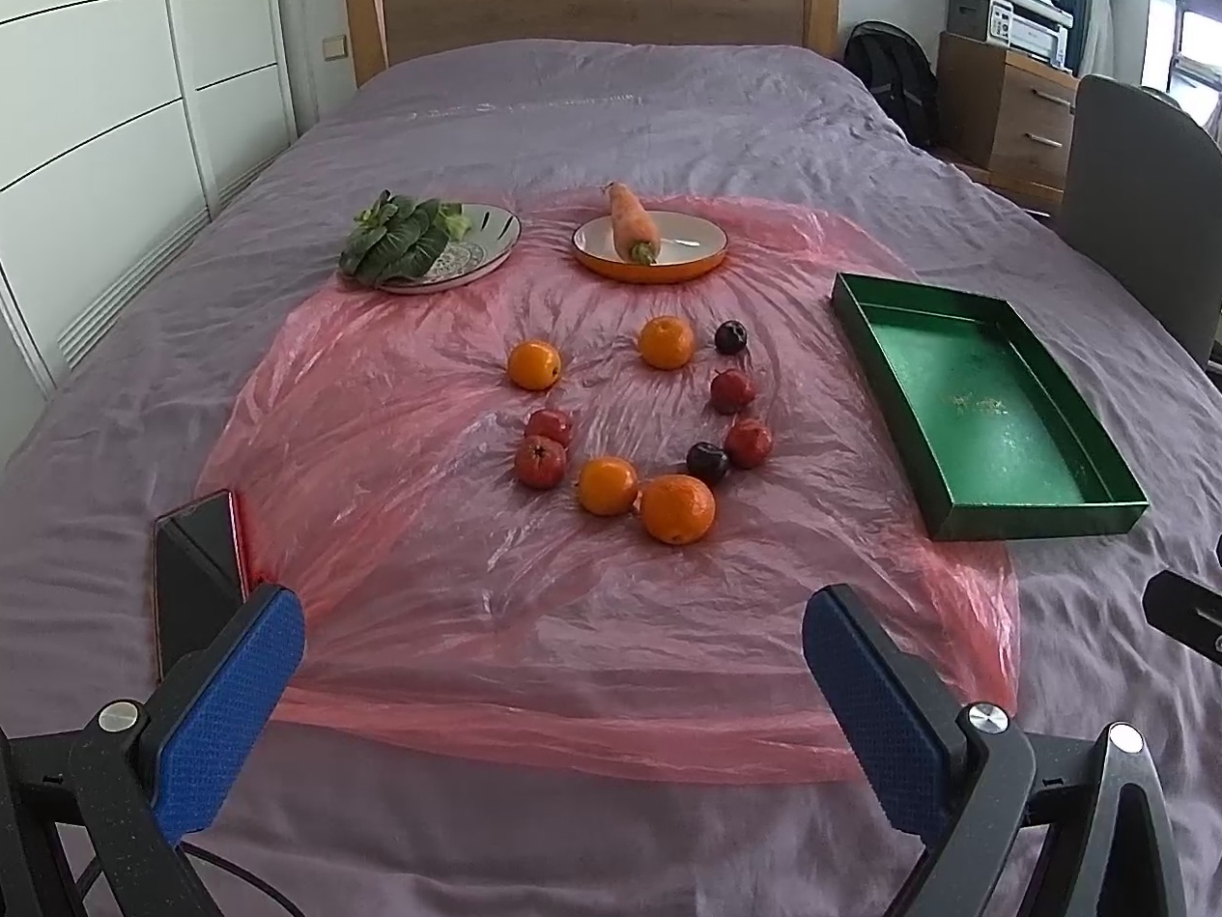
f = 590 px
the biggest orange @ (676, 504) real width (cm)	4.6
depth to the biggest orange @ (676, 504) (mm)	339
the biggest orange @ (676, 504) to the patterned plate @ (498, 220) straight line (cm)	47.3
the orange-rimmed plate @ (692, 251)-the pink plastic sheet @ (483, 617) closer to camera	pink plastic sheet
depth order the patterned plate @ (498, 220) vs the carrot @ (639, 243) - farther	patterned plate
